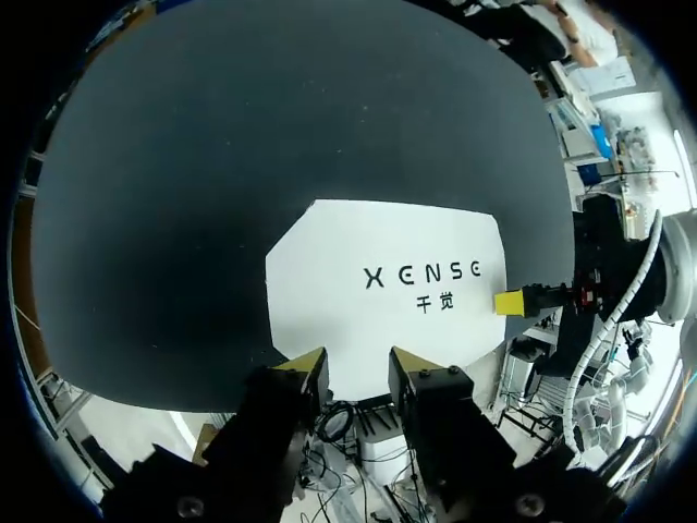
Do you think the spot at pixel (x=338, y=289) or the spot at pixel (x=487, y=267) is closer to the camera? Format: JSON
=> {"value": "spot at pixel (x=338, y=289)"}
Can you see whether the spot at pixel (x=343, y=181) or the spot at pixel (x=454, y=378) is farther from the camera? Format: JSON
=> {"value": "spot at pixel (x=343, y=181)"}
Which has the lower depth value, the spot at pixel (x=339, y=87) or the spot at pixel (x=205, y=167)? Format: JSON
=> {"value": "spot at pixel (x=205, y=167)"}
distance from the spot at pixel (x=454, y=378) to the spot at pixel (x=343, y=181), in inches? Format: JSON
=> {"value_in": 7.5}
